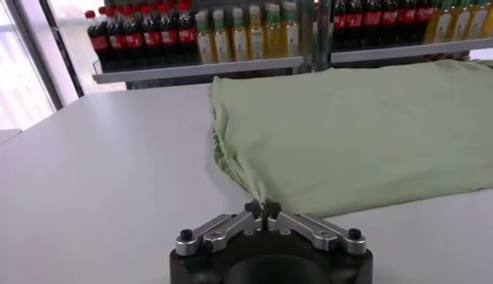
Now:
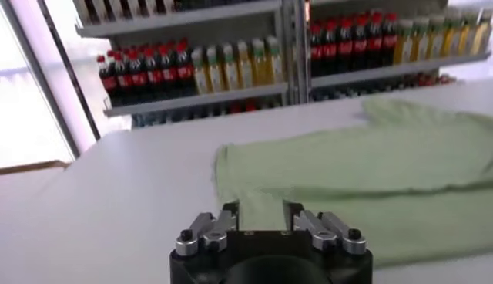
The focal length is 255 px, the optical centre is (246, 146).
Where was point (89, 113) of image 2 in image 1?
[77, 79]
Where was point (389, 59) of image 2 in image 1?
[421, 34]
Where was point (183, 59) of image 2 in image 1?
[186, 20]
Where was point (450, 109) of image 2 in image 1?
out of view
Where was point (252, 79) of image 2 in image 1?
[263, 48]
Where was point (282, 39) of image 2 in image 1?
[298, 3]
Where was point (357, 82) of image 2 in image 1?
[380, 61]
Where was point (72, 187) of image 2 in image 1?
[25, 156]
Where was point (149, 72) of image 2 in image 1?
[146, 33]
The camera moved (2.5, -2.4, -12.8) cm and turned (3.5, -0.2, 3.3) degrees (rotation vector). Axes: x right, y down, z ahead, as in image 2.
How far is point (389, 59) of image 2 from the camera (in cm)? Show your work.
Same point in image 1: (421, 34)
Lens distortion: small
Without the rotation = (421, 34) rotated by (-3.5, 0.2, -3.3) degrees = (412, 42)
Disparity in x = 412 - 389 = 23 px
Pixels from centre = 412 - 246 = 166 px
Depth = (focal length * move right - pixels from centre * move ahead) / disparity = (255 * 2.5 - 166 * (-12.8)) / 23 = (637.5 - (-2124.8)) / 23 = 2762.3 / 23 = 120.1 cm
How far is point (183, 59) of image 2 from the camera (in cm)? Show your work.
Same point in image 1: (186, 20)
Lens distortion: small
Without the rotation = (186, 20) rotated by (-3.5, 0.2, -3.3) degrees = (182, 42)
Disparity in y = 42 - 59 = -17 px
Pixels from centre = 42 - 146 = -104 px
Depth = (focal length * move down - pixels from centre * move ahead) / disparity = (255 * (-2.4) - (-104) * (-12.8)) / (-17) = (-612 - 1331.2) / (-17) = -1943.2 / (-17) = 114.3 cm
